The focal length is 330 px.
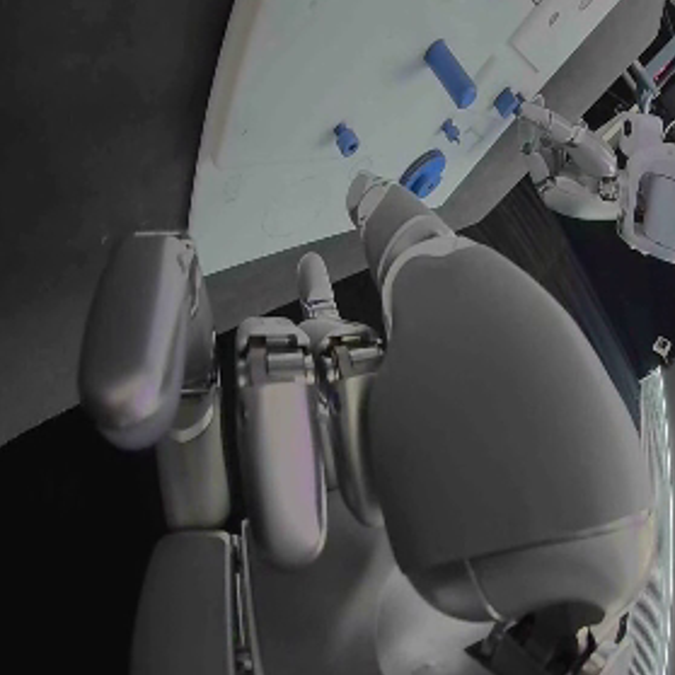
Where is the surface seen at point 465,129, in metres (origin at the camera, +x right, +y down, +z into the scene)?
(0.135, -0.182, 0.302)

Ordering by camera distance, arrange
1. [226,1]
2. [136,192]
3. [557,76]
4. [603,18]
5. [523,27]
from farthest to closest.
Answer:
[557,76] → [603,18] → [523,27] → [136,192] → [226,1]

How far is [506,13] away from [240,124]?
0.205 metres

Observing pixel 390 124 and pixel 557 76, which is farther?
pixel 557 76

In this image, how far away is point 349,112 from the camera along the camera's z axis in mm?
178

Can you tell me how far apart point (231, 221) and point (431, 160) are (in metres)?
0.206

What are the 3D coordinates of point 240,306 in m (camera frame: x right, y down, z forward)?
(-0.108, -0.026, 0.357)

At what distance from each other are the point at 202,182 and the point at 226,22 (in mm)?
79

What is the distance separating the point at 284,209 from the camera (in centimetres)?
25.0

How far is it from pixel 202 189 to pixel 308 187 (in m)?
0.089

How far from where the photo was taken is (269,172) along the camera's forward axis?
0.673 ft

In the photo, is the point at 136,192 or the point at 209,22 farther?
the point at 136,192

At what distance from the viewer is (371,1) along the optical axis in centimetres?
11.8

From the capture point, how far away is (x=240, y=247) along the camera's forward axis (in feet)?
0.850

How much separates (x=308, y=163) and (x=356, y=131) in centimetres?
4.1

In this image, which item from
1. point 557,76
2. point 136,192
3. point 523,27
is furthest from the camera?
point 557,76

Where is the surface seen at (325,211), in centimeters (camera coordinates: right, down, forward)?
(-1.3, -9.2, 29.0)

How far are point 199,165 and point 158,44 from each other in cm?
6.6

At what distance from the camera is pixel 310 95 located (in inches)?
5.90

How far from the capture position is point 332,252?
1.265 ft

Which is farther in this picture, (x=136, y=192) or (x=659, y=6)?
(x=659, y=6)

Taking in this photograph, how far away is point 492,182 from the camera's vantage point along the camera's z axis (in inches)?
21.86

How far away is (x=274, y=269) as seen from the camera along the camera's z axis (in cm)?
33.7
